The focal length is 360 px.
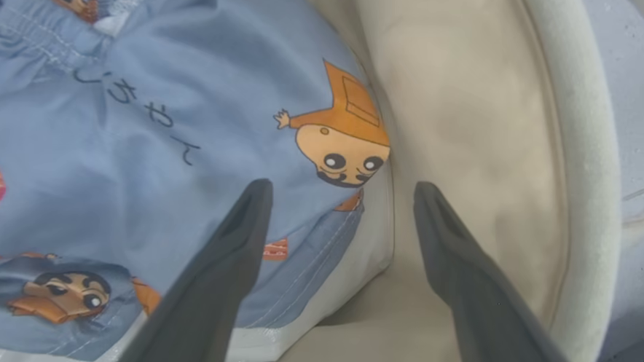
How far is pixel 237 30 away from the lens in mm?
148

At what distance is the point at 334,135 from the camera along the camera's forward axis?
0.162 m

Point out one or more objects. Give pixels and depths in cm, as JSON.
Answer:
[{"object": "clothes", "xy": [108, 116], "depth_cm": 14.2}, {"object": "basket wall", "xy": [472, 79], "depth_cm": 11.4}]

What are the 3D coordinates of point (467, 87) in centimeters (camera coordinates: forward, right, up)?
(11.7, 5.0, 3.2)

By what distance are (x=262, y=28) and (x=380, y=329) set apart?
0.155m

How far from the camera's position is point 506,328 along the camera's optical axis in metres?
0.061

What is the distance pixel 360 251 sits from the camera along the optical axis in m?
0.218

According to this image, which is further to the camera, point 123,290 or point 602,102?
point 123,290

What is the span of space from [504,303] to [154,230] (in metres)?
0.134

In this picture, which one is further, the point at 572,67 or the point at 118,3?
the point at 118,3

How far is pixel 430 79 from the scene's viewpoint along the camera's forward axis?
5.06 inches

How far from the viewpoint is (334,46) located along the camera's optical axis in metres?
0.166

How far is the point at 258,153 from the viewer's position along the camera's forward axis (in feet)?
0.523

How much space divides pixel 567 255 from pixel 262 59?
133 mm

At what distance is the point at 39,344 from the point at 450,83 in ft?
0.659

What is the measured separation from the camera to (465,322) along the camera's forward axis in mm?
70

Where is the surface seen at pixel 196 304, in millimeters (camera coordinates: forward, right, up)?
(72, -24, -23)
